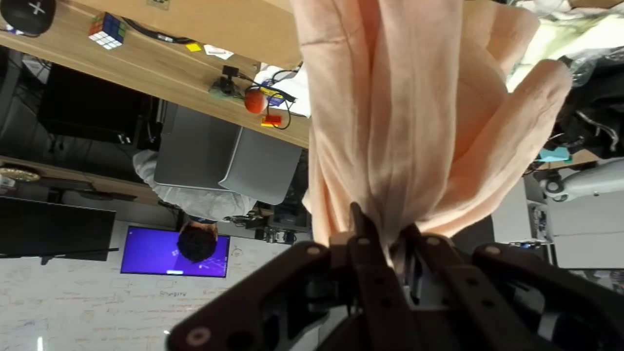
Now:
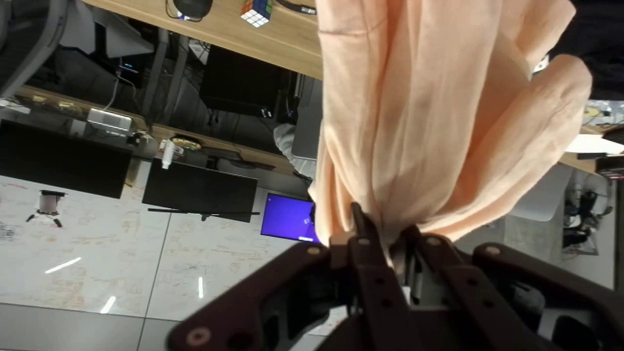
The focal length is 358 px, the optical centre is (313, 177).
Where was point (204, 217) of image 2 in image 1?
[44, 260]
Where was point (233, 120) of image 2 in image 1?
[83, 146]
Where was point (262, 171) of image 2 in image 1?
[120, 202]
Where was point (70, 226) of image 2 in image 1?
out of view
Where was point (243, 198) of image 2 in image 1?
[96, 233]
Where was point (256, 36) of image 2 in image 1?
[108, 58]
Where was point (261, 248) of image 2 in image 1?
[121, 289]
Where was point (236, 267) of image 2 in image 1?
[89, 315]
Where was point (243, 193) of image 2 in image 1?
[96, 228]
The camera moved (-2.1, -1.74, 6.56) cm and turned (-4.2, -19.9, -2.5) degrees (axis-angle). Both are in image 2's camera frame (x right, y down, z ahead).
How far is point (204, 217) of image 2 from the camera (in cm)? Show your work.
Match in image 1: (44, 260)
Lens distortion: small
Without the rotation = (44, 260) rotated by (4.2, 19.9, 2.5) degrees = (203, 214)
Parallax in y = 214 - 217 = -3 px, too small to triangulate
Estimated depth ≈ 310.6 cm
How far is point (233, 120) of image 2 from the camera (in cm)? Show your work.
Match in image 1: (83, 146)
Lens distortion: small
Without the rotation = (83, 146) rotated by (4.2, 19.9, 2.5) degrees = (232, 119)
Parallax in x = 232 - 233 = -1 px, too small to triangulate
Estimated depth ≈ 334.0 cm
